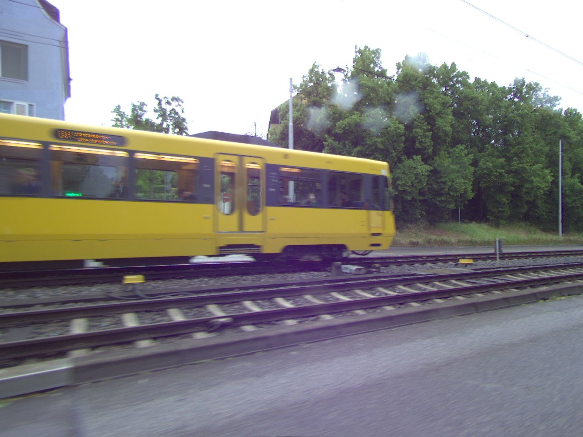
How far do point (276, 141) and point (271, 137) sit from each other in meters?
0.19

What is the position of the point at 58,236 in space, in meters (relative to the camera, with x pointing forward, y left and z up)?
(7.78, 5.06, -0.38)

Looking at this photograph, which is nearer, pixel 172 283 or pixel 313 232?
pixel 172 283

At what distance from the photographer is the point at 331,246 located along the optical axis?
38.1 ft

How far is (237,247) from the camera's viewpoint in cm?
981

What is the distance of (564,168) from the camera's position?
4139cm

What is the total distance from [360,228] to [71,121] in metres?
8.51

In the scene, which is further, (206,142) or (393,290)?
(206,142)

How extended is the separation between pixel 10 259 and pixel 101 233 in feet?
5.80

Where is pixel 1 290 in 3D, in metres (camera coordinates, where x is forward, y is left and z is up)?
(7.07, 5.74, -1.37)

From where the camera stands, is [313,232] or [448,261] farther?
[448,261]

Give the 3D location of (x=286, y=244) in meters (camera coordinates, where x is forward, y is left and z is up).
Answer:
(10.56, 0.13, -0.75)

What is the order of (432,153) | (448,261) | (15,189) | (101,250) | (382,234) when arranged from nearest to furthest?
1. (101,250)
2. (15,189)
3. (382,234)
4. (448,261)
5. (432,153)

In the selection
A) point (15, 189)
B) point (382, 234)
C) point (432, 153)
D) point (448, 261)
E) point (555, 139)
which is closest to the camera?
point (15, 189)

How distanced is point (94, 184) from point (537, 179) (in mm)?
40912

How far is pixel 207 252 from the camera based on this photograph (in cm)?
948

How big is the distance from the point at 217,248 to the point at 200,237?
53cm

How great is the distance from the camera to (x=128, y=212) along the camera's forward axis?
8.46 metres

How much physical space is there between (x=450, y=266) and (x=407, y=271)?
2.14 metres

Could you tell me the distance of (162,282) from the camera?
8.29 m

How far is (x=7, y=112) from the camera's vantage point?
7517 mm

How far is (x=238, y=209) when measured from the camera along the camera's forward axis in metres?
9.79

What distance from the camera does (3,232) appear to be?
7.28m
